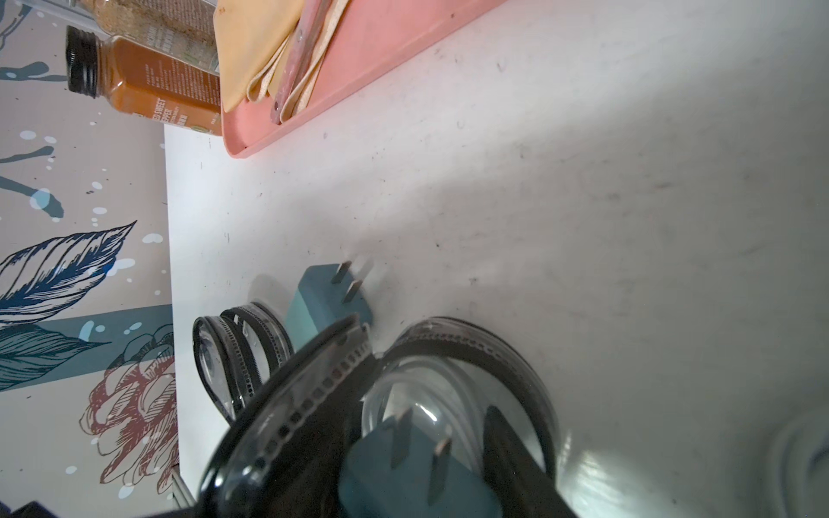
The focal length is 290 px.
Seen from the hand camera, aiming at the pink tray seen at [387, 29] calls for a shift up.
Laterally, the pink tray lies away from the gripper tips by 1.4 cm to the left.
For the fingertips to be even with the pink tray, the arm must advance 11.4 cm.
